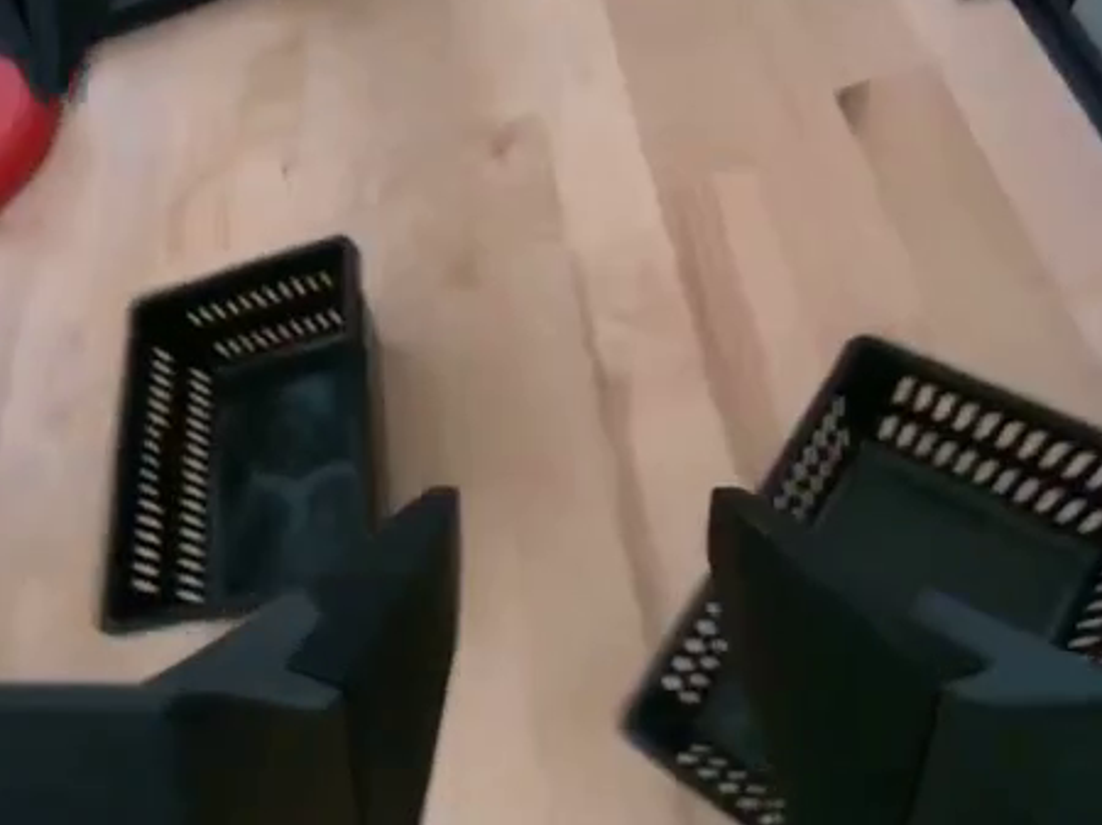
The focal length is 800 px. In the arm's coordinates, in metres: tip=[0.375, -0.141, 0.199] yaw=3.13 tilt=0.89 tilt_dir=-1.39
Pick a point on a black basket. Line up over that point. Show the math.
Black basket: at (1056, 525)
Going straight down, the gripper lands at: (670, 712)
Error right in the image ≈ 0.138 m
Error up in the image ≈ 0.059 m
Image right, in the arm's axes = (cos(yaw), sin(yaw)) = (cos(3.13), sin(3.13)) = (-1.000, 0.012)
Image up, in the arm's axes = (-sin(yaw), cos(yaw)) = (-0.012, -1.000)
Move = error right × image right + error up × image up = 0.138 × (-1.000, 0.012) + 0.059 × (-0.012, -1.000) = (-0.139, -0.057) m
Goal = tip + move = (0.375, -0.141) + (-0.139, -0.057) = (0.236, -0.198) m
Distance to move = √((-0.139)² + (-0.057)²) = 0.150 m
Lined up to begin with (within 0.02 m)? 0.150 ≥ 0.02, so no
